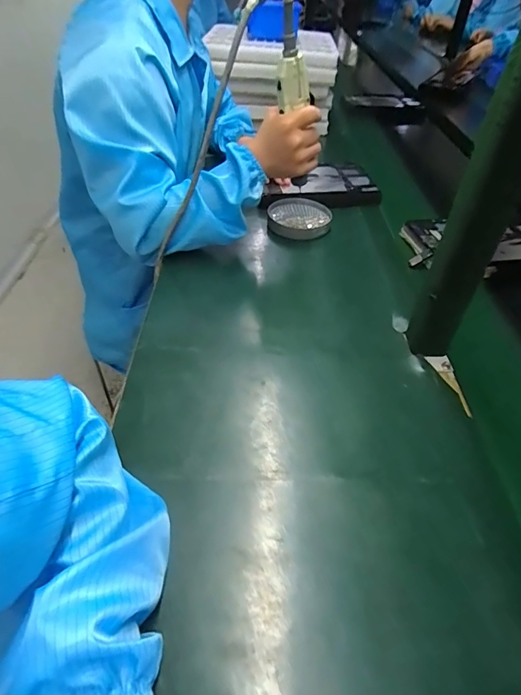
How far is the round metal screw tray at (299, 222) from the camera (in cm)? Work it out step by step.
Opposite edges: (267, 219), (332, 219)
Physical size ≈ 11.7 cm
Size in the image = 332 - 267 = 65 px
Focal length ≈ 410 px
Distance = focal length * physical size / size in the image = 410 * 11.7 / 65 = 73.8 cm
